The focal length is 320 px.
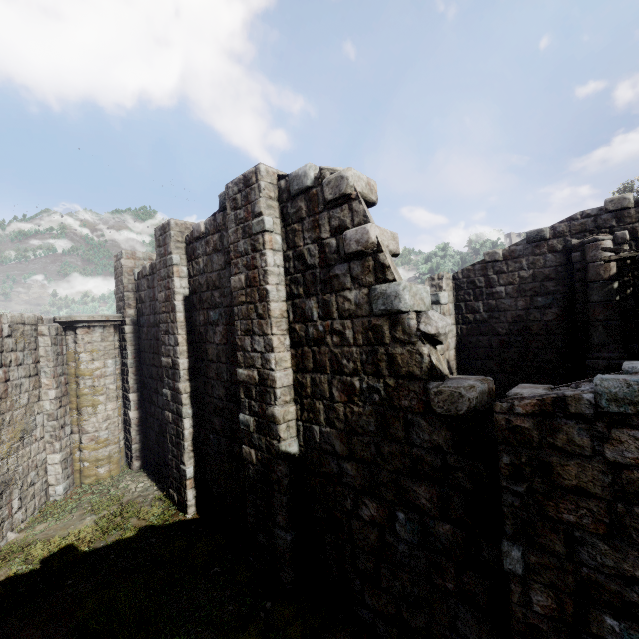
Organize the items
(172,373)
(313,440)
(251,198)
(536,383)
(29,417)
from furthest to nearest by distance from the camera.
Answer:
(536,383) > (29,417) > (172,373) > (251,198) > (313,440)

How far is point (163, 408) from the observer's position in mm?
11008

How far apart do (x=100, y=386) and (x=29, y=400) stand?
2083 millimetres

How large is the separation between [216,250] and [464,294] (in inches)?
388

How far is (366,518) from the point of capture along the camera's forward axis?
514cm

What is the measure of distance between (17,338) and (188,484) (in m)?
6.79

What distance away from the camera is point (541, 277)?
11.2m

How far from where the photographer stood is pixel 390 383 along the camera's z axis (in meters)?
4.76

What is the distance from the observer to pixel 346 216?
5.22 metres

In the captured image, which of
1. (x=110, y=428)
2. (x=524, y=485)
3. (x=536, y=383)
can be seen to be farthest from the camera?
(x=110, y=428)

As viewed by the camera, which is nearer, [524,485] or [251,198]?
[524,485]

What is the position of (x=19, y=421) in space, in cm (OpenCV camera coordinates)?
(-891, 304, 948)

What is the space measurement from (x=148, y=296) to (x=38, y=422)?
527 cm

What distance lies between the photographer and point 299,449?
20.4 feet

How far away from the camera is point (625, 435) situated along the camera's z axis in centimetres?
274

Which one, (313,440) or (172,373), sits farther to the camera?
(172,373)

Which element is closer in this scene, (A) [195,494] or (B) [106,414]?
(A) [195,494]

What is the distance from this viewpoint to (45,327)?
35.1ft

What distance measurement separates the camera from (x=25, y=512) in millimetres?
9523

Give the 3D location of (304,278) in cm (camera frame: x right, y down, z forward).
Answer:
(-29, -77, 595)

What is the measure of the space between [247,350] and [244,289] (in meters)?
1.28

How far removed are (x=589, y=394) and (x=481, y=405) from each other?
4.05 feet

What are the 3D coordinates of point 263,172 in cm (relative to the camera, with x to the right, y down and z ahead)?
(-109, -284, 615)
